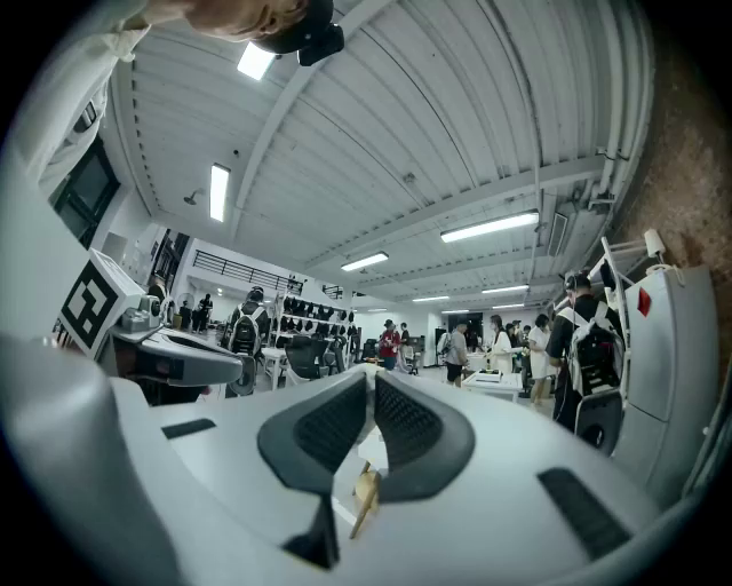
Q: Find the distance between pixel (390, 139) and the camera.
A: 1.28 m.
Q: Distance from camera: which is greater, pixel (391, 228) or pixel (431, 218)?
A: Pixel (391, 228).
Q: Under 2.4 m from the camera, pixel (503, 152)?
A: Yep.
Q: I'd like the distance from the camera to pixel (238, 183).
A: 1.75 m.
